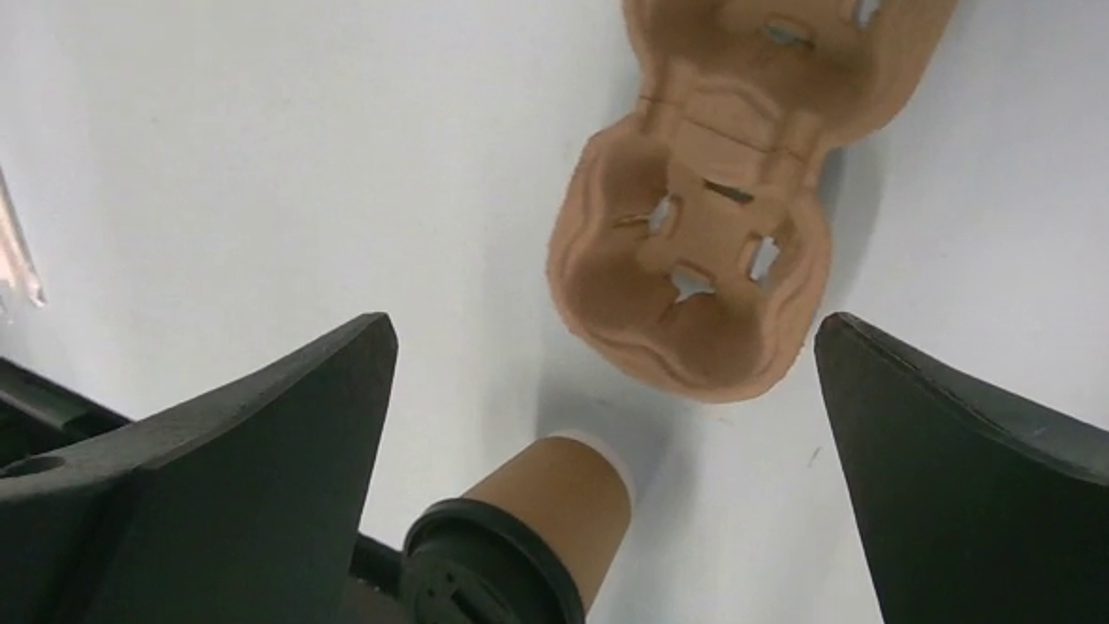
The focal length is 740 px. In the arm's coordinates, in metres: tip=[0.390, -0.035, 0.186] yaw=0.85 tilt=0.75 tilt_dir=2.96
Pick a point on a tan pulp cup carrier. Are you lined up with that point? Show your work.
Tan pulp cup carrier: pixel (771, 74)
Spot straight below the gripper: (764, 199)
Offset right in the image ≈ -0.001 m
Offset up in the image ≈ 0.043 m
Image right, in the arm's axes = (cos(yaw), sin(yaw)) = (cos(0.85), sin(0.85)) = (0.660, 0.751)
Image up, in the arm's axes = (-sin(yaw), cos(yaw)) = (-0.751, 0.660)
Move = offset right × image right + offset up × image up = -0.001 × (0.660, 0.751) + 0.043 × (-0.751, 0.660) = (-0.033, 0.028) m
Target = tip + move = (0.390, -0.035) + (-0.033, 0.028) = (0.357, -0.007) m
Length of the move = √((-0.033)² + 0.028²) = 0.043 m
Lined up (within 0.02 m)? 0.043 ≥ 0.02, so no
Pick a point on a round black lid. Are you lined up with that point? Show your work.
Round black lid: pixel (491, 596)
Spot straight below the gripper: (764, 199)
Offset right in the image ≈ -0.088 m
Offset up in the image ≈ -0.157 m
Image right, in the arm's axes = (cos(yaw), sin(yaw)) = (cos(0.85), sin(0.85)) = (0.660, 0.751)
Image up, in the arm's axes = (-sin(yaw), cos(yaw)) = (-0.751, 0.660)
Move = offset right × image right + offset up × image up = -0.088 × (0.660, 0.751) + (-0.157) × (-0.751, 0.660) = (0.060, -0.170) m
Target = tip + move = (0.390, -0.035) + (0.060, -0.170) = (0.450, -0.205) m
Length of the move = √(0.060² + (-0.170)²) = 0.180 m
Lined up (within 0.02 m)? 0.180 ≥ 0.02, so no
